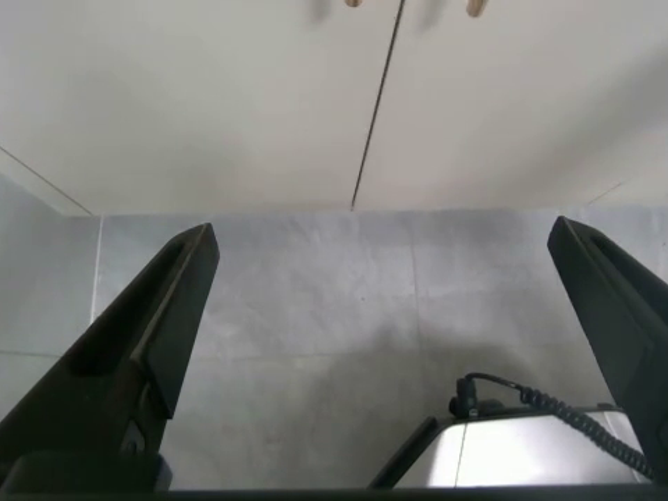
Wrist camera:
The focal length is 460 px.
Prompt: Less than 400mm between the lens and the grey floor at (x=368, y=320)?
Response: No

Prompt: Which one's further back, the point at (x=86, y=114) or the point at (x=425, y=74)?
Response: The point at (x=86, y=114)

Prompt: Which is the more distant of the point at (x=304, y=144) and the point at (x=315, y=66)?
Response: The point at (x=304, y=144)

Prompt: what's the real distance the point at (x=315, y=66) to the grey floor at (x=368, y=320)
Response: 511mm

Prompt: Tell me how far it is between the point at (x=86, y=114) and the point at (x=515, y=124).
Response: 382mm

Prompt: Find the distance between the point at (x=6, y=354) and the camera.
Response: 553mm

Prompt: what depth is the point at (x=557, y=85) at
Response: 350mm

Prompt: Tell me if the point at (x=515, y=124) is beyond 200mm from the camera.
Response: Yes

